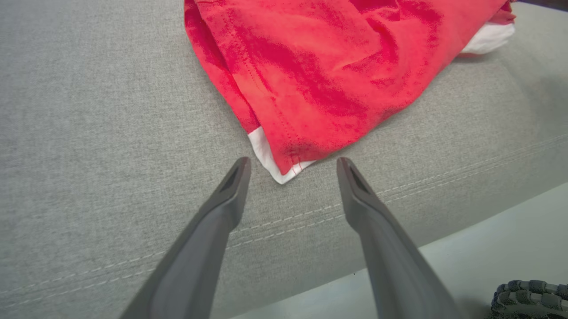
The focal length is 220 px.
Report the depth value at point (104, 270). Use metres. Round it.
~0.11 m
Let me know the depth of point (282, 212). Use metres. Round it.
~0.13 m
Tell me the distance between the camera and point (98, 309). Use metres. Round it.
~0.11 m
What is the distance between the camera and point (325, 96)? Use metres. Round it.
~0.15 m
Is point (74, 112) less than 0.06 m away from where the picture was taken?
no
does the camera sit more than 0.08 m from point (432, 41)
yes
If I'm looking through this camera, how far away is point (136, 102)? Use metres. Round it.
~0.14 m
